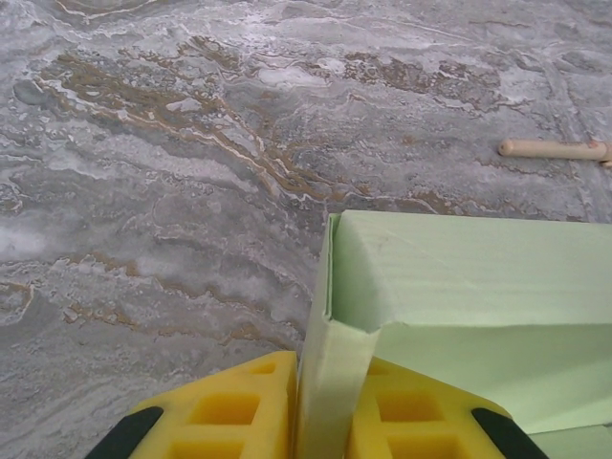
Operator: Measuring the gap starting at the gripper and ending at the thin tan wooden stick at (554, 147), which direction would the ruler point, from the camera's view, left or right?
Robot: right
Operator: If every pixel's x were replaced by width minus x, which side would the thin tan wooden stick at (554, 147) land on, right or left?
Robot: left
